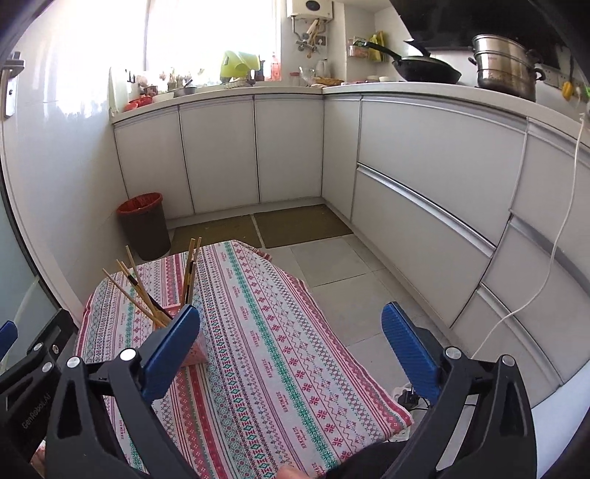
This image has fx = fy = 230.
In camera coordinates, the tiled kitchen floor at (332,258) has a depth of 106 cm.
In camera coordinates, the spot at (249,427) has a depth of 27 cm.
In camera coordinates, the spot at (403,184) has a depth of 72 cm.
